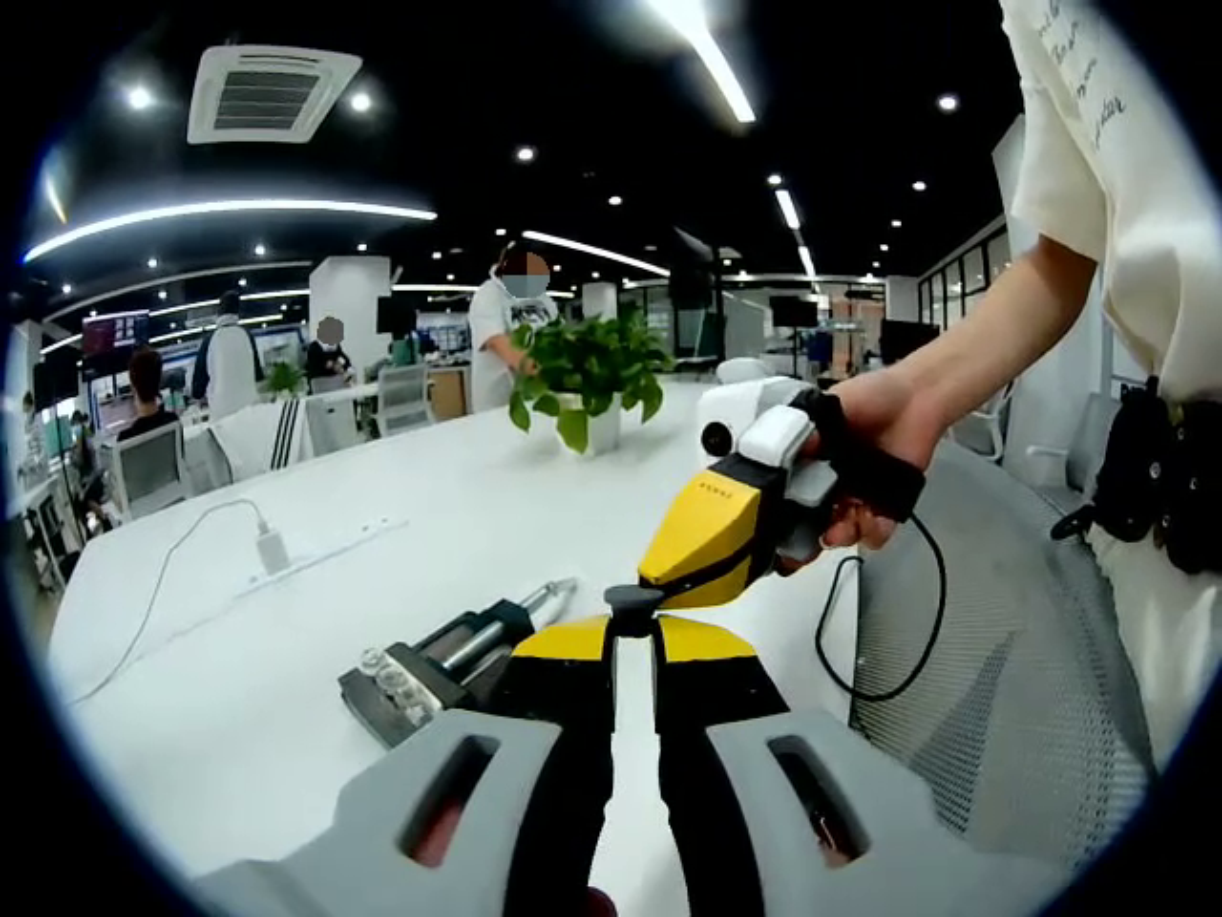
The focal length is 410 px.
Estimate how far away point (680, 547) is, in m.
0.119
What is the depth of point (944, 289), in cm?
401.6
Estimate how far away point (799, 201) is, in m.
3.914
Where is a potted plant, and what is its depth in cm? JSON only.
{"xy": [596, 363], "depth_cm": 73.7}
